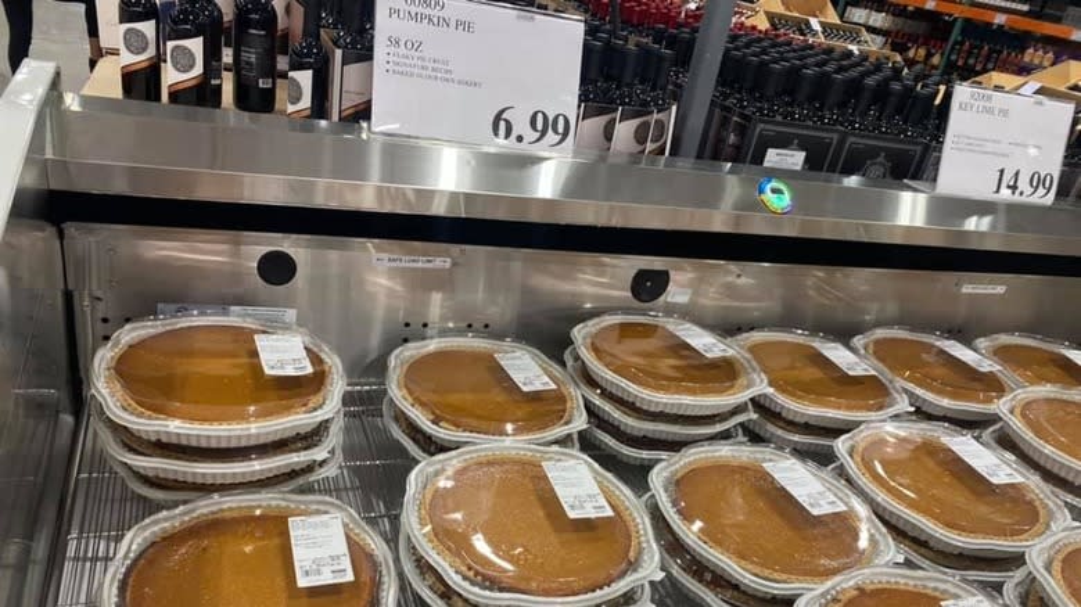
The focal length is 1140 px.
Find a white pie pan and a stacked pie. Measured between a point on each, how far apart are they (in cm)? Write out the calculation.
White pie pan: pixel (212, 430), depth ~ 137.2 cm
Stacked pie: pixel (216, 406), depth ~ 141.5 cm
Offset across the image ~ 2.5 cm
Depth offset = 141.5 - 137.2 = 4.3 cm
Straight-line distance = sqrt(offset across the image**2 + depth offset**2) = sqrt(2.5**2 + 4.3**2) = 5.0 cm
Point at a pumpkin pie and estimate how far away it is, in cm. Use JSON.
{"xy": [208, 377], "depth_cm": 146.6}
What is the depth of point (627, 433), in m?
1.662
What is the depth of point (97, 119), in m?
1.476
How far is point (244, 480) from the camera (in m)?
1.411
